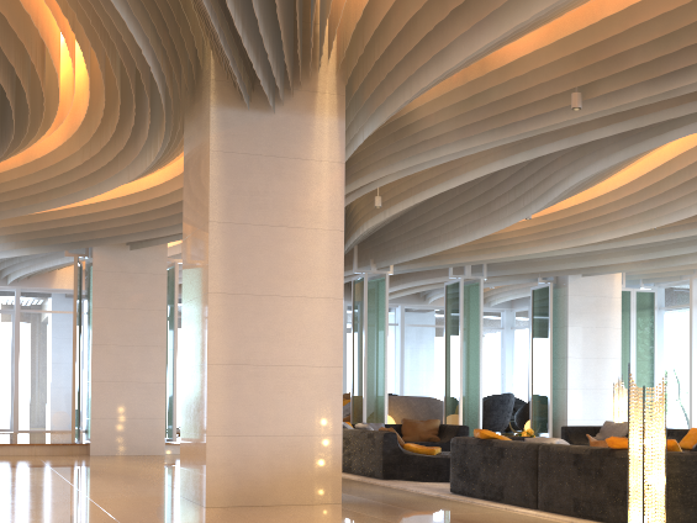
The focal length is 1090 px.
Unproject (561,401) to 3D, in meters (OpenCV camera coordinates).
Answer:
(4.30, 2.81, 21.70)

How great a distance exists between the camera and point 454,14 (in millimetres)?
8208

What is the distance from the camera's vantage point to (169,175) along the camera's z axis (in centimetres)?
1512

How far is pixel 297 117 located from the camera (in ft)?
33.2

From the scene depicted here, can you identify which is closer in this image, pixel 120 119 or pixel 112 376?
pixel 120 119

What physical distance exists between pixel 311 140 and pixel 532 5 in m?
3.18

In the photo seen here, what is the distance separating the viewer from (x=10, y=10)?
889cm

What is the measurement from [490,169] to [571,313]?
396 inches

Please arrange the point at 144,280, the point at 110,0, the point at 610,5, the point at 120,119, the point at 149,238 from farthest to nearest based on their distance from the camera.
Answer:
1. the point at 144,280
2. the point at 149,238
3. the point at 120,119
4. the point at 610,5
5. the point at 110,0

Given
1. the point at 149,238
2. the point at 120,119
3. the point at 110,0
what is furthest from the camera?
the point at 149,238

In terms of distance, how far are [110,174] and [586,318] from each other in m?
11.6

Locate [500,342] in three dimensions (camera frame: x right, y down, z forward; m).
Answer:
(4.15, 2.20, 29.68)

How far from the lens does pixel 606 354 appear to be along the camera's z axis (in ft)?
71.9

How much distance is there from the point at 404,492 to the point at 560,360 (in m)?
11.4

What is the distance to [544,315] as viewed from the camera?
22.2 meters

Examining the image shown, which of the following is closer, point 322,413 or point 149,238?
point 322,413

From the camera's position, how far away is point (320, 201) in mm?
10100

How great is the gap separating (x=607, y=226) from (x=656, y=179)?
8.34ft

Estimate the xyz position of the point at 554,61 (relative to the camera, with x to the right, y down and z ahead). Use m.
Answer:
(1.79, -1.73, 9.65)

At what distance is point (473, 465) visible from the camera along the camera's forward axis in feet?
33.9

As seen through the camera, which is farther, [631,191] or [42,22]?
[631,191]

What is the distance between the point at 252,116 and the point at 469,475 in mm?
3917

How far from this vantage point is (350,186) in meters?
13.5
